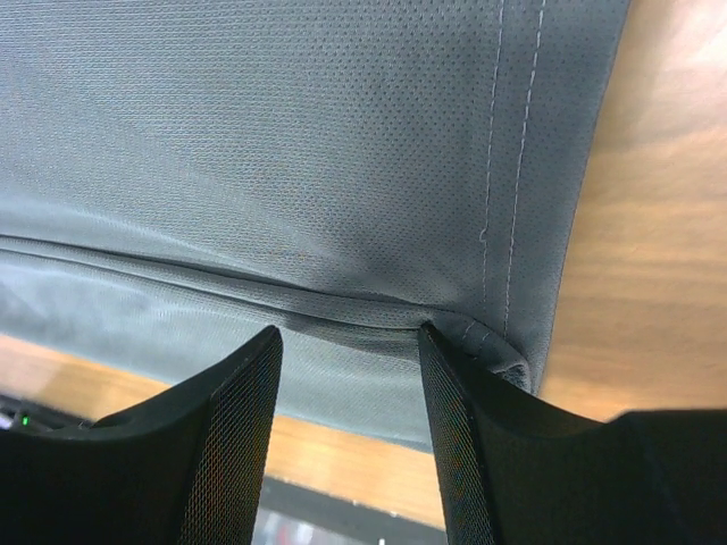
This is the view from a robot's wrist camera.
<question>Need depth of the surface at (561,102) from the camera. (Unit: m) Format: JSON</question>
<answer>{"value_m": 0.082}</answer>
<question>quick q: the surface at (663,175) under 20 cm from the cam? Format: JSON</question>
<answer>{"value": true}</answer>
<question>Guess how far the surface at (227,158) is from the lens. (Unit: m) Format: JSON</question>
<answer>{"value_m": 0.121}</answer>
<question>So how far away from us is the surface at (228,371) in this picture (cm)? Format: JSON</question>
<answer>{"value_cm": 10.2}</answer>
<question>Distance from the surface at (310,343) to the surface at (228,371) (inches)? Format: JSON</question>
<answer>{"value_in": 2.5}</answer>
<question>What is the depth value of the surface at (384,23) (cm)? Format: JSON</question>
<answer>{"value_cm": 8.3}</answer>
